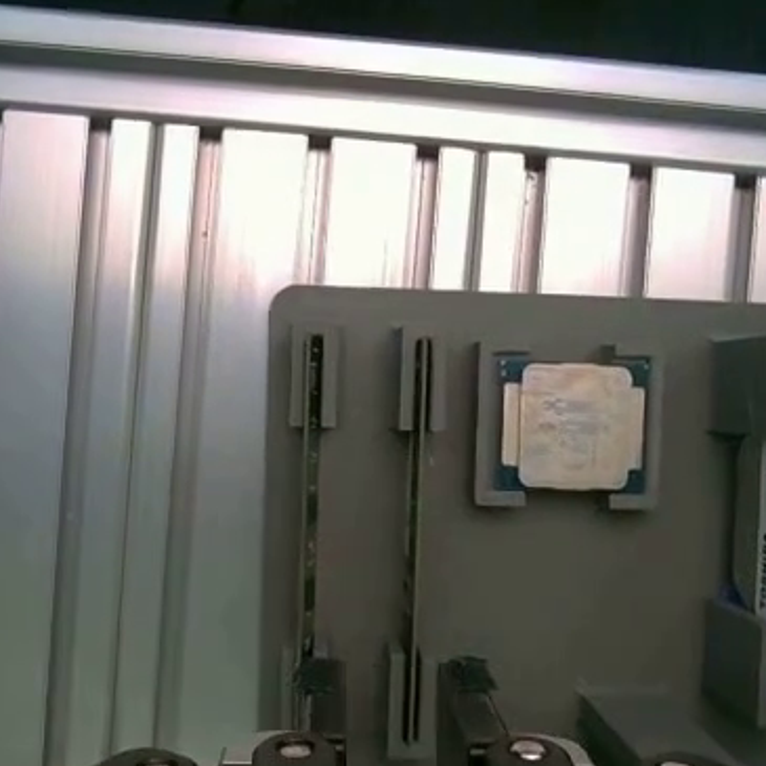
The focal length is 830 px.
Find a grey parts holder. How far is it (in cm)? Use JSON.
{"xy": [576, 592], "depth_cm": 29.7}
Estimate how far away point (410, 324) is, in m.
0.29
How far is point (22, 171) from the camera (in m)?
0.30
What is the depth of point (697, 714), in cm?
29.9
